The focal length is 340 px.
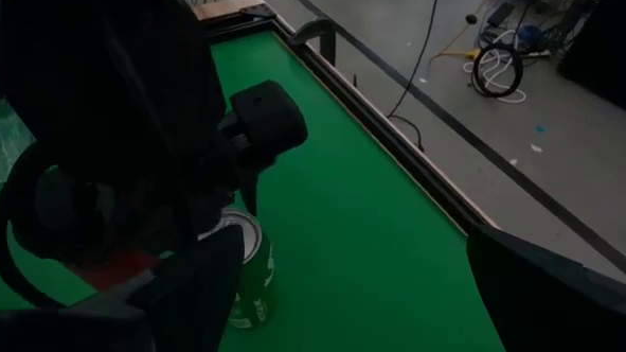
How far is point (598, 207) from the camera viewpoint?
1491 mm

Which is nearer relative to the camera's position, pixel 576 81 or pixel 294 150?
pixel 294 150

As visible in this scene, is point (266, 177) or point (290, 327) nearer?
point (290, 327)

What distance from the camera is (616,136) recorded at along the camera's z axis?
178.9 centimetres

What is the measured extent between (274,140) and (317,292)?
201 mm

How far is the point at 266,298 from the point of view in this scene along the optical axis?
1.020ft

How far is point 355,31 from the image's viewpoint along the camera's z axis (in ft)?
8.129

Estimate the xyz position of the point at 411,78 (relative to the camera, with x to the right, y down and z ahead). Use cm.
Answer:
(60.1, -59.1, 210.5)

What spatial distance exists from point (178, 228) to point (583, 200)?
184.5cm

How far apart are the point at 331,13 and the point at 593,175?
79.41 inches

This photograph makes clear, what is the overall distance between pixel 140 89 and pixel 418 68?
2.284 m

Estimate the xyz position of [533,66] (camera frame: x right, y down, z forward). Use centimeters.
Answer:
(142.4, -70.9, 220.8)

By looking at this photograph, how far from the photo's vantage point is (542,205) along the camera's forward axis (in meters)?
1.498

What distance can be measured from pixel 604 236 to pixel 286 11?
2440 millimetres

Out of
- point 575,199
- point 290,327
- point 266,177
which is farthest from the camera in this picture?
point 575,199

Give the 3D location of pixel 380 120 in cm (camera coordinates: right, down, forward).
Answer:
(10.0, -8.2, 51.0)

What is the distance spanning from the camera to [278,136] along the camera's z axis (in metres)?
0.228

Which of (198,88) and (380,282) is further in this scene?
(380,282)

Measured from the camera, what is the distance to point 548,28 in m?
2.446

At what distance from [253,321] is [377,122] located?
1.065ft

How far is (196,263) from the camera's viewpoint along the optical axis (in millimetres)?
77

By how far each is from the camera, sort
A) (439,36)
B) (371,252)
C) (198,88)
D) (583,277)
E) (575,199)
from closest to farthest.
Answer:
1. (583,277)
2. (198,88)
3. (371,252)
4. (575,199)
5. (439,36)

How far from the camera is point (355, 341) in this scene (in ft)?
1.086
